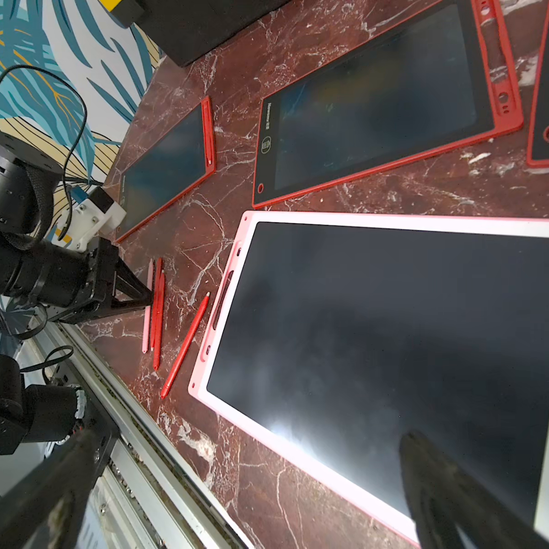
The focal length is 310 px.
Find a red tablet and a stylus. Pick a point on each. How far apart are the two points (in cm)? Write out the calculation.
Red tablet: pixel (406, 99), depth: about 26.2 cm
Stylus: pixel (198, 317), depth: about 33.6 cm
Difference in the image plane: about 26.1 cm
Depth difference = 33.6 - 26.2 = 7.4 cm
Distance = sqrt(difference in the image plane^2 + depth difference^2) = sqrt(26.1^2 + 7.4^2) = 27.1 cm
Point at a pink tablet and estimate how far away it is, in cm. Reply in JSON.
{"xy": [470, 330], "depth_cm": 18.8}
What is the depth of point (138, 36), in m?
0.666
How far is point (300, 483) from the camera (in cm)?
22.4
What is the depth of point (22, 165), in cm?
23.6
